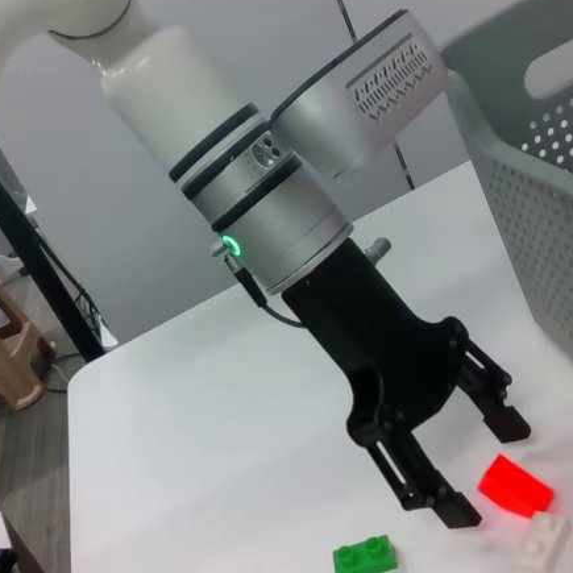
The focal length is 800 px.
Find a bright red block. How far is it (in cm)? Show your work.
Pixel: (515, 486)
Opposite edges: (504, 510), (529, 473)
Size in the image = sqrt((529 - 504)^2 + (510 - 473)^2) = 45 px
Actual size ≈ 2.3 cm
Distance = focal length * actual size / size in the image = 800 * 2.3 / 45 = 40.9 cm
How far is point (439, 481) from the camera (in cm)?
39.8
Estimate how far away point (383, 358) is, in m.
0.398
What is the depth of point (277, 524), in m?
0.487
